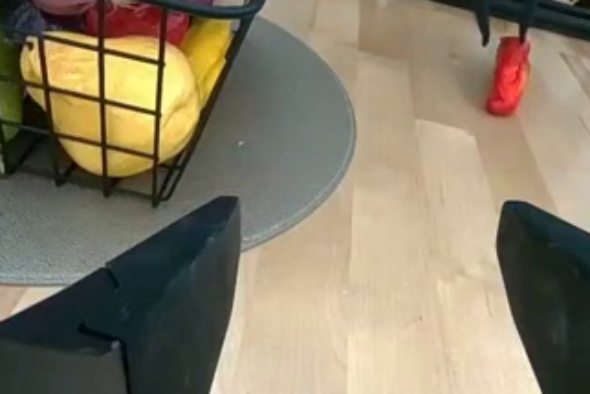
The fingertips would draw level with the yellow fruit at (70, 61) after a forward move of 0.177 m.
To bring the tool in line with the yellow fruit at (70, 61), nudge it left.
